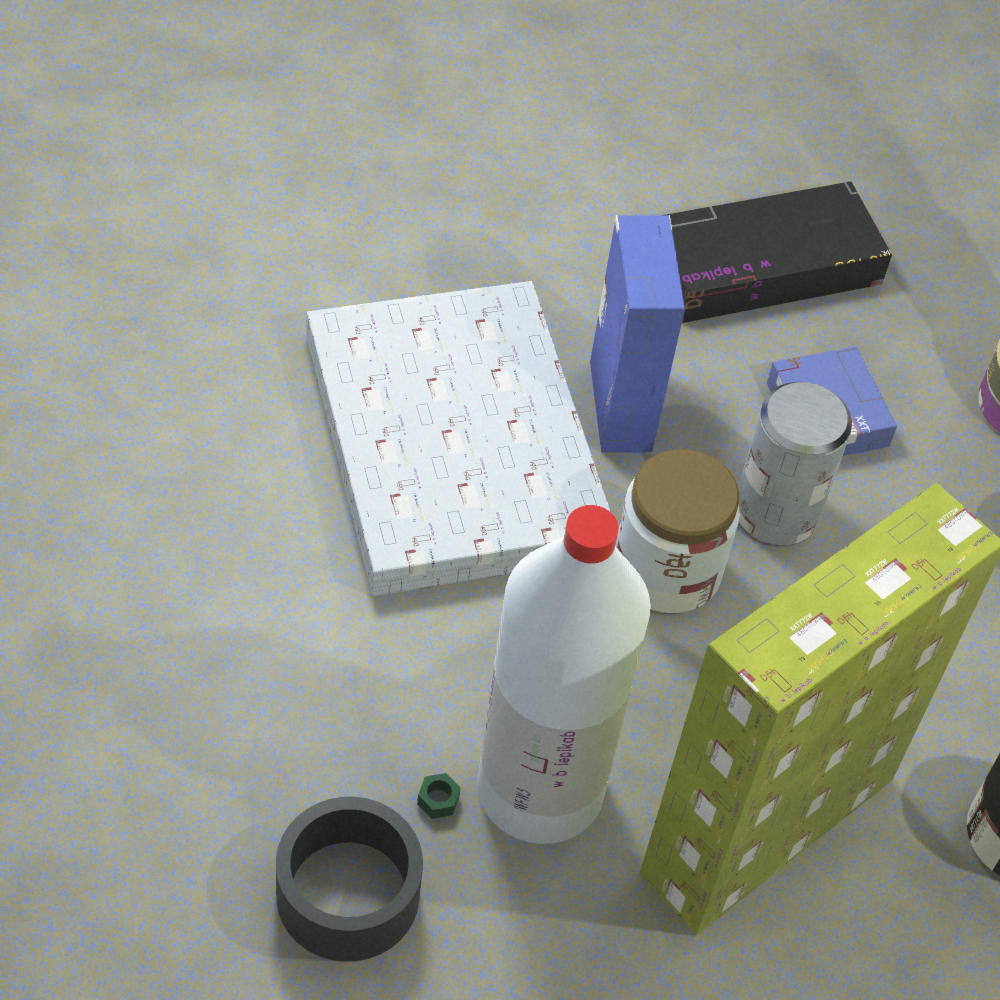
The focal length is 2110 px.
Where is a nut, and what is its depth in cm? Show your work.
Position in the image: (443, 785)
Edge pixels: (431, 818), (446, 773)
Size in pixels = sqrt((446 - 431)^2 + (818 - 773)^2) = 47 px
Actual size: about 3.2 cm
Distance from the camera = focal length * actual size / size in pixels = 2110 * 3.2 / 47 = 143.7 cm
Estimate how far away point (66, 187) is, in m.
1.743
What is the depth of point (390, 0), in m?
1.909
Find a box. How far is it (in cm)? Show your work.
Position in the image: (776, 250)
Edge pixels: (768, 196), (788, 301)
Size in pixels = sqrt((788 - 768)^2 + (301 - 196)^2) = 107 px
Actual size: about 9.3 cm
Distance from the camera = focal length * actual size / size in pixels = 2110 * 9.3 / 107 = 183.4 cm
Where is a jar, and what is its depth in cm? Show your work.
Position in the image: (679, 527)
Edge pixels: (656, 610), (696, 451)
Size in pixels = sqrt((696 - 656)^2 + (610 - 451)^2) = 164 px
Actual size: about 12.1 cm
Distance from the camera = focal length * actual size / size in pixels = 2110 * 12.1 / 164 = 155.7 cm
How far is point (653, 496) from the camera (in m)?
1.477
